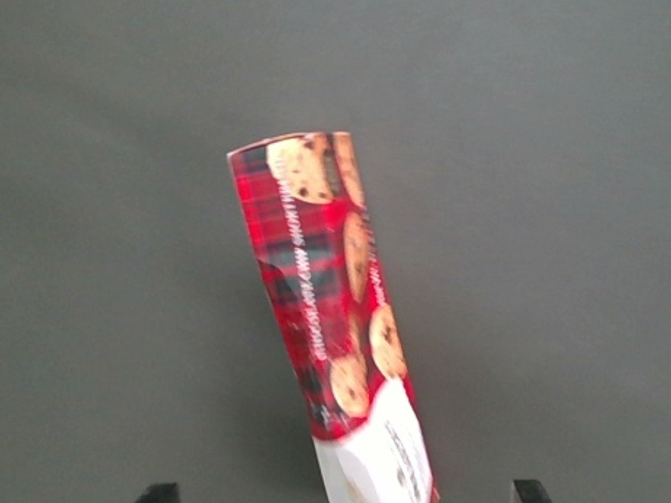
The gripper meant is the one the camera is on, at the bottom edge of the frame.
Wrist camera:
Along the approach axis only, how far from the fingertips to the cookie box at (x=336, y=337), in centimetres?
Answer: 11.8 cm.
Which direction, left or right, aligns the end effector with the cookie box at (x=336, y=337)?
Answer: Left.
